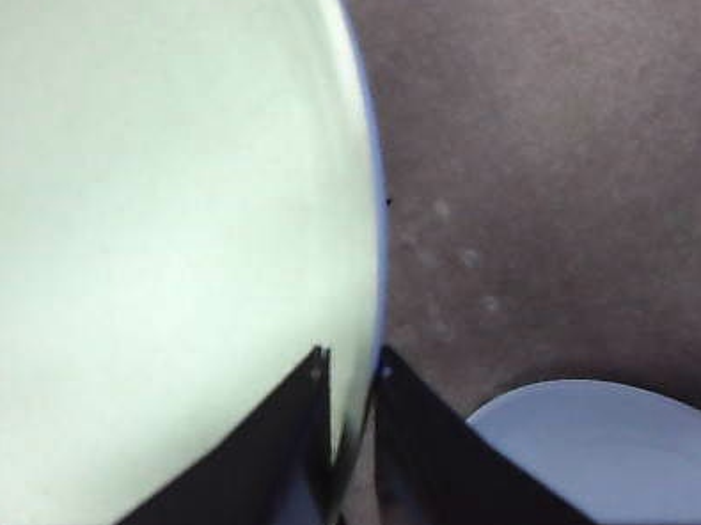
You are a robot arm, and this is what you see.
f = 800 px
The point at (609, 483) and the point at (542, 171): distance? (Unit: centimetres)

roughly 12.2 cm

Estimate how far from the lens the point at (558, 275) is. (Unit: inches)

roughly 12.7 in

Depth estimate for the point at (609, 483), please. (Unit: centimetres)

roughly 31.1 cm

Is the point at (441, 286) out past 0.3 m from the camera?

yes

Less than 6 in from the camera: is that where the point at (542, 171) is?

no

